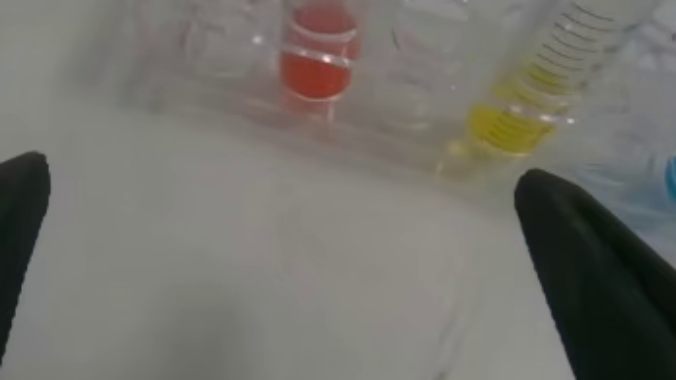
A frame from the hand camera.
the yellow tube at (573, 36) depth (mm): 189
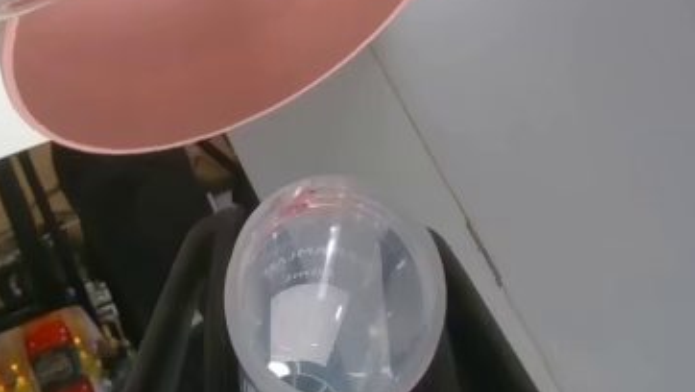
point (603, 302) depth (mm): 335
